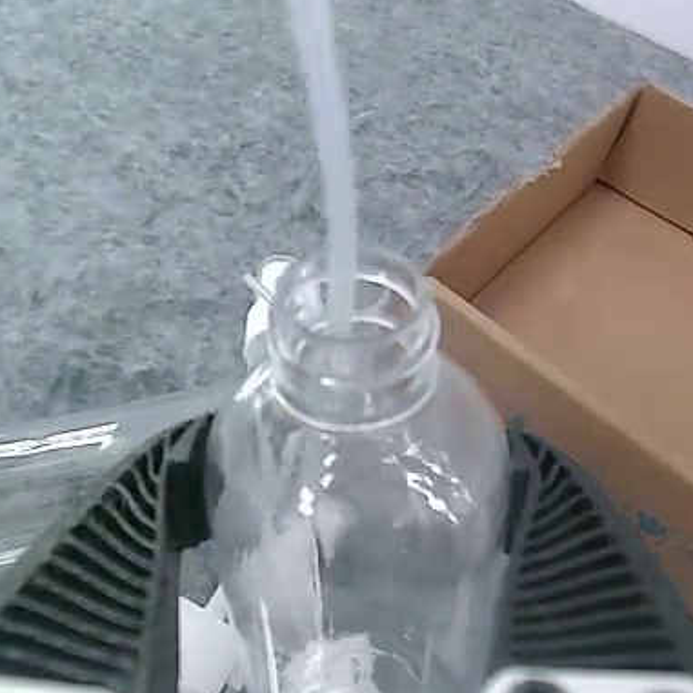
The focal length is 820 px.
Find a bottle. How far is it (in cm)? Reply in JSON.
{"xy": [357, 457], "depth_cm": 10.6}
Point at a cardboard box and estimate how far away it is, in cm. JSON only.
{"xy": [688, 308], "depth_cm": 32.7}
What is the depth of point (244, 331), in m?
0.29
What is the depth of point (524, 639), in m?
0.09
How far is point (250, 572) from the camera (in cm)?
11.2
